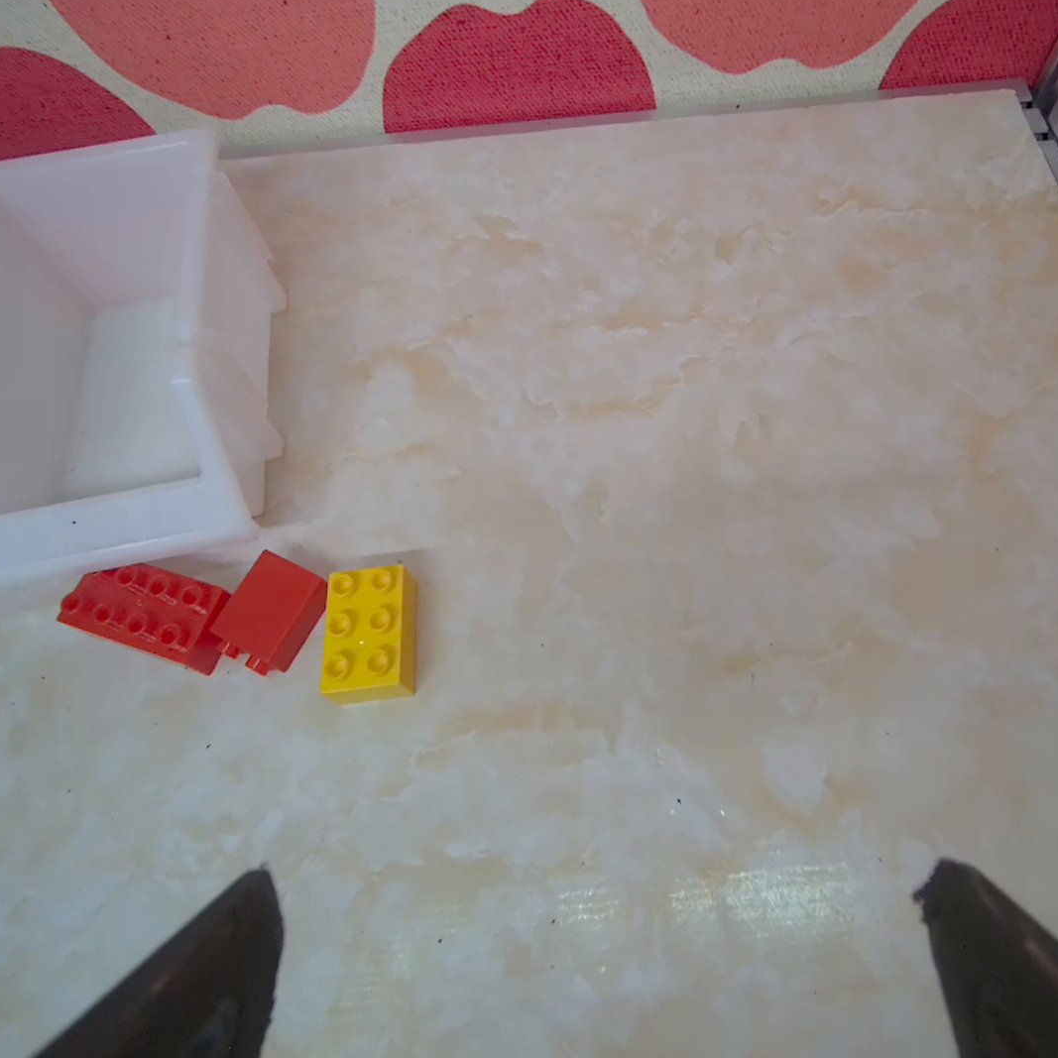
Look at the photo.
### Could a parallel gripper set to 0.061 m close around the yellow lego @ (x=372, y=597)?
Yes.

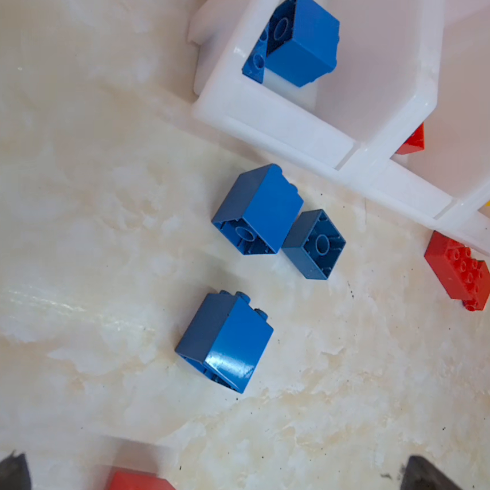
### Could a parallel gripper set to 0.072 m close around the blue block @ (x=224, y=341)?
Yes.

